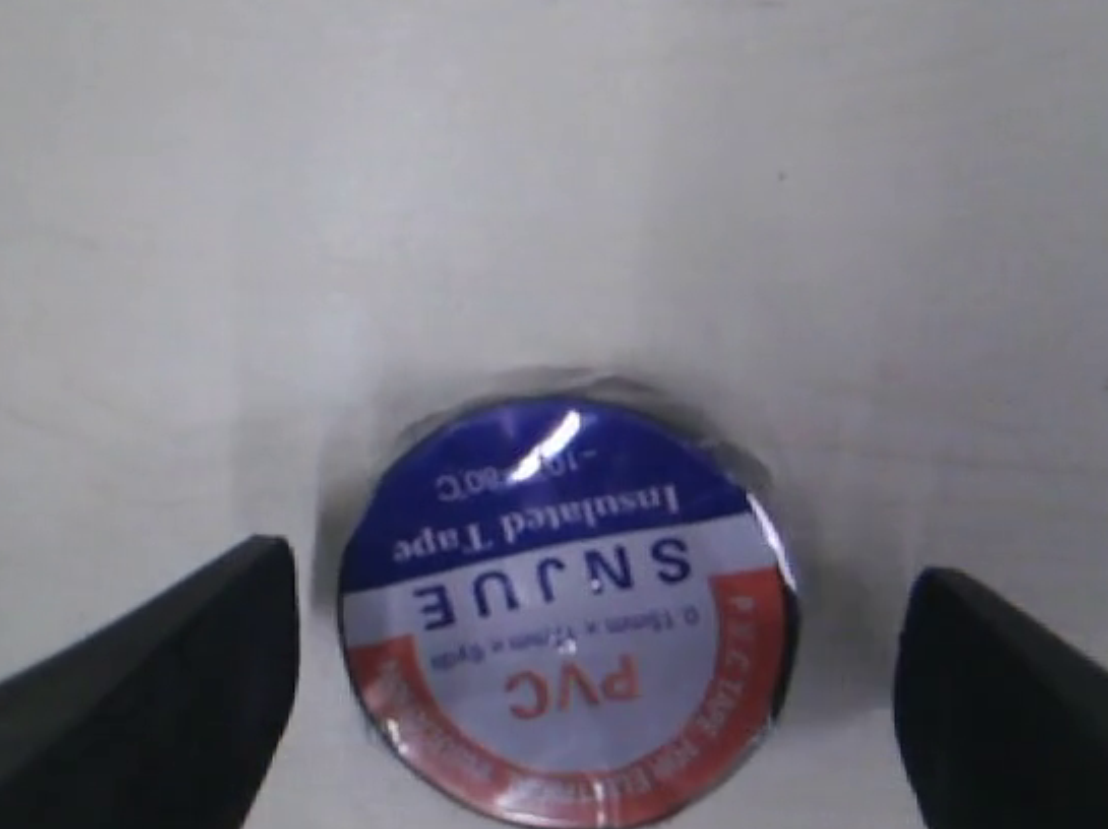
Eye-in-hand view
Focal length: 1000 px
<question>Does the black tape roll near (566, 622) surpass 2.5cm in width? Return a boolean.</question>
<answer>true</answer>
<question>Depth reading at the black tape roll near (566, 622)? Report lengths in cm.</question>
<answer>11cm</answer>
